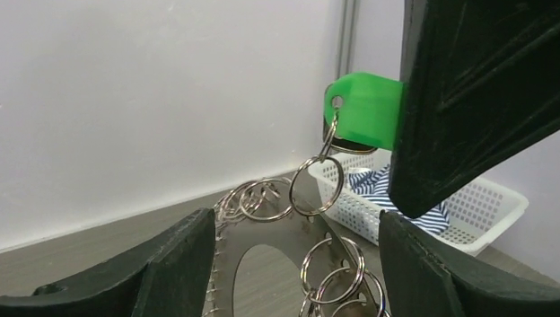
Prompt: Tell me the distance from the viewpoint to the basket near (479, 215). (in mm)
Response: 735 mm

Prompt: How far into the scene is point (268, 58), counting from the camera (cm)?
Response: 87 cm

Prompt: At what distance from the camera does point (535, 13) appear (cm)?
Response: 10 cm

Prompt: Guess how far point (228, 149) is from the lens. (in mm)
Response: 889 mm

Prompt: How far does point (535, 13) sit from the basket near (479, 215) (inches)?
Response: 29 in

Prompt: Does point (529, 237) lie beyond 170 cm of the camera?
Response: nope

